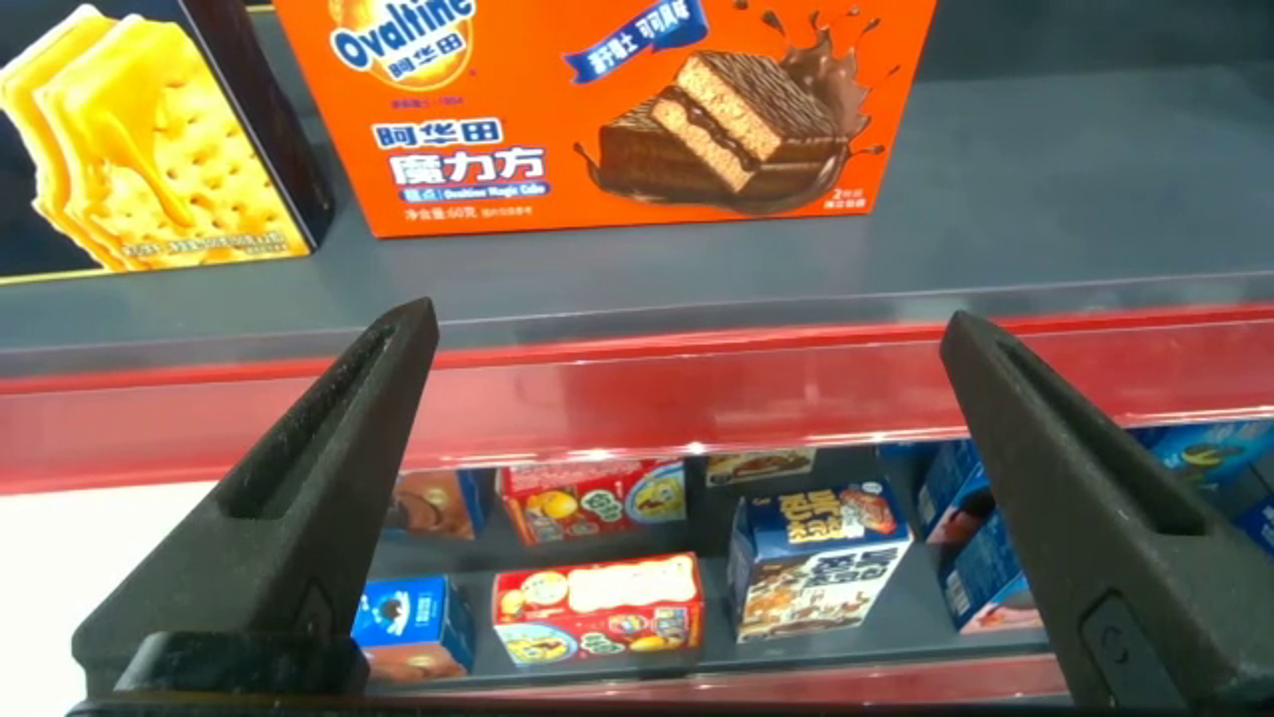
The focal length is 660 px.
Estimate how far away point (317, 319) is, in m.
0.208
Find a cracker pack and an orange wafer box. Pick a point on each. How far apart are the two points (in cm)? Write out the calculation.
Cracker pack: at (162, 170), depth ~ 19.7 cm
Orange wafer box: at (532, 112), depth ~ 19.6 cm
Difference across the image ~ 11.5 cm
Depth difference = 19.7 - 19.6 = 0.1 cm
Total distance = sqrt(difference across the image**2 + depth difference**2) = sqrt(11.5**2 + 0.1**2) = 11.5 cm
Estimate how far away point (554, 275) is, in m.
0.217
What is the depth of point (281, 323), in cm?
20.7
